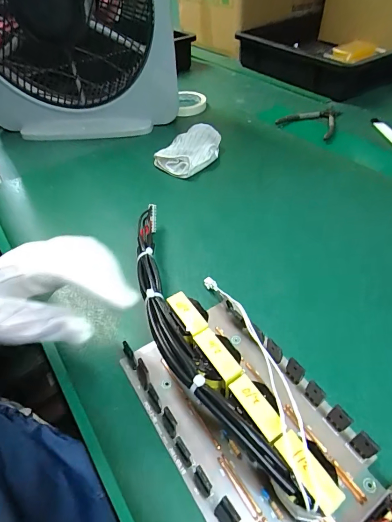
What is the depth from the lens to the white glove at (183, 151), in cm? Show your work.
Edge pixels: (164, 172), (217, 131)
Real size parallel to the image plane ≈ 11.4 cm
Size in the image = √((217 − 164)² + (172 − 131)²) = 67 px
Focal length ≈ 330 px
Distance from the camera = focal length × real size ÷ size in the image = 330 × 11.4 ÷ 67 = 56.1 cm
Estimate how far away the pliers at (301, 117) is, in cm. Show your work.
Edge pixels: (277, 119), (332, 137)
Real size parallel to the image plane ≈ 11.5 cm
Size in the image = √((332 − 277)² + (137 − 119)²) = 58 px
Distance from the camera = focal length × real size ÷ size in the image = 330 × 11.5 ÷ 58 = 65.4 cm
